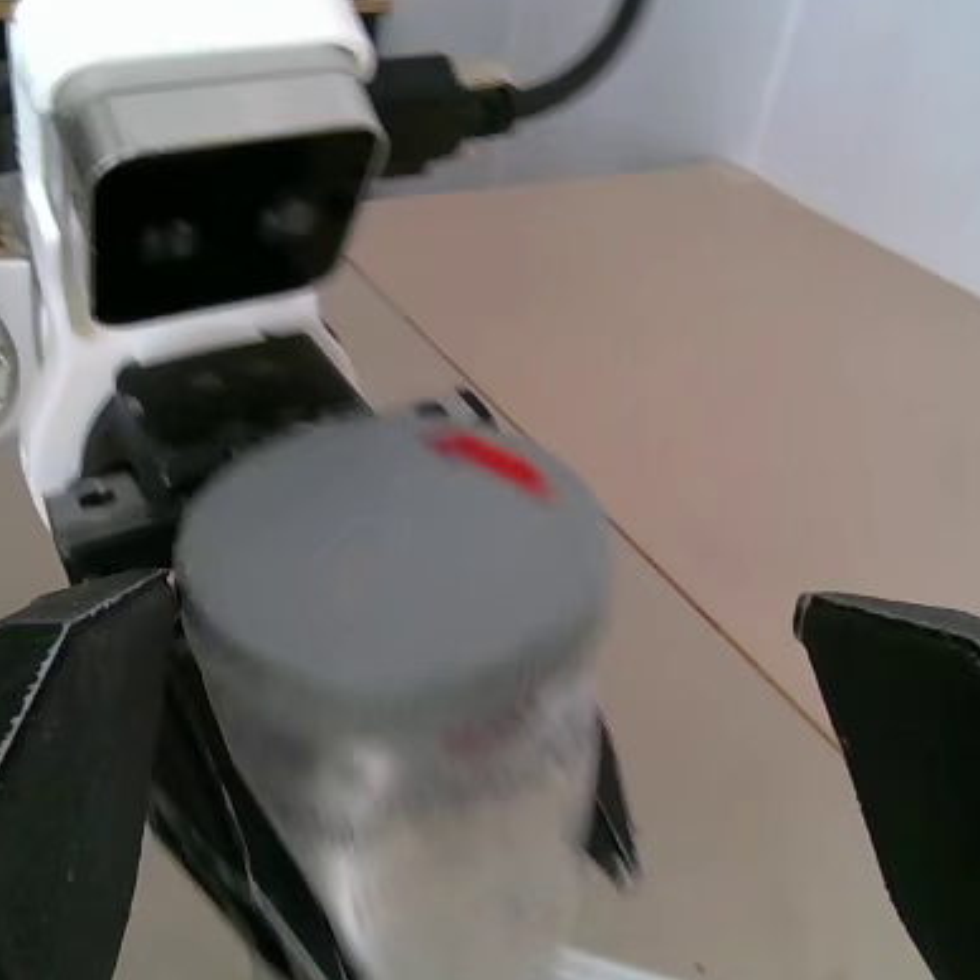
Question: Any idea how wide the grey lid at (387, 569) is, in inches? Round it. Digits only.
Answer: 2

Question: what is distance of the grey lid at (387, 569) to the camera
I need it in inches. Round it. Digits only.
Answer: 4

